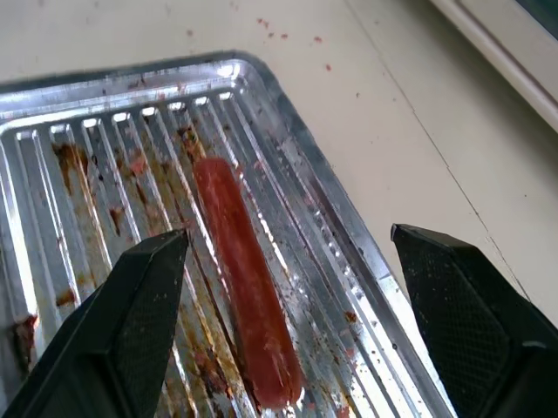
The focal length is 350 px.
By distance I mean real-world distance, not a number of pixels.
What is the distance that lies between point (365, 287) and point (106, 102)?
0.142 metres

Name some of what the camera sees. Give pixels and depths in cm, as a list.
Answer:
- tray (78, 97): 15.5 cm
- sausage (245, 278): 13.1 cm

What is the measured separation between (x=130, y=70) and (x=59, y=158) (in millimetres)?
54

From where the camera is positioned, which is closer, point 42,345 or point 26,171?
point 42,345

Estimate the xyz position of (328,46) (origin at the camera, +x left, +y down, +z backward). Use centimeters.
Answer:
(-3.4, -10.3, -21.7)

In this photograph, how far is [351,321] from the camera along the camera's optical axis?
0.452ft

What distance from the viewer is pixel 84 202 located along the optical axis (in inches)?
5.45

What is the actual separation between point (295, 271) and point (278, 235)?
0.017m

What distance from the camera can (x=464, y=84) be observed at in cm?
22.3

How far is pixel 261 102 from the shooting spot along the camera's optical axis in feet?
0.580

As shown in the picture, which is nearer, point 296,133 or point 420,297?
point 420,297

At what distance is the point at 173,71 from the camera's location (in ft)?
0.565

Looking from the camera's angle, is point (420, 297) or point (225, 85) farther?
point (225, 85)

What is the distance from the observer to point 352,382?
0.420ft

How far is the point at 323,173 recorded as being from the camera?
162 mm

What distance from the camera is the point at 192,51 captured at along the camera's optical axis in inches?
7.53

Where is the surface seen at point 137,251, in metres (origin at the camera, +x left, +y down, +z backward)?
(0.031, 0.009, -0.077)

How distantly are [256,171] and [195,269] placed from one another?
0.053 metres
